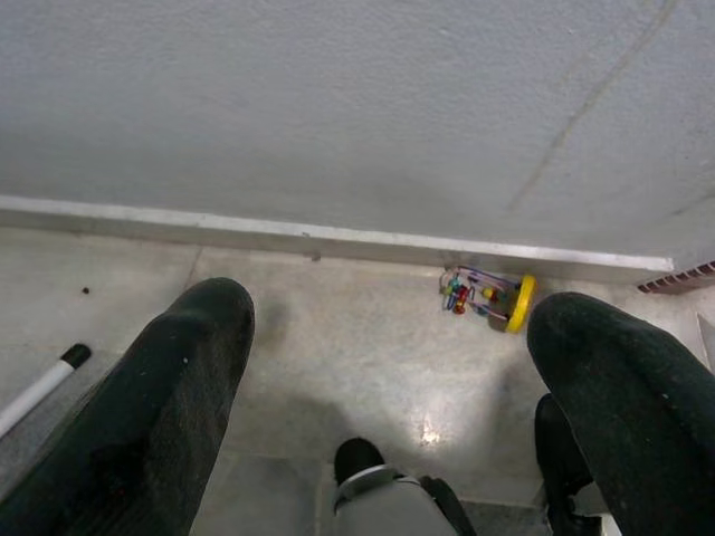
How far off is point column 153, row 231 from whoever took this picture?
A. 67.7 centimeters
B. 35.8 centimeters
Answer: A
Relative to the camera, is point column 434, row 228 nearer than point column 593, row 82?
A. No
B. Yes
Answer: A
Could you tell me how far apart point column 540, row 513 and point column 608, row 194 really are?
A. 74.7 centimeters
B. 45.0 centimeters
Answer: B
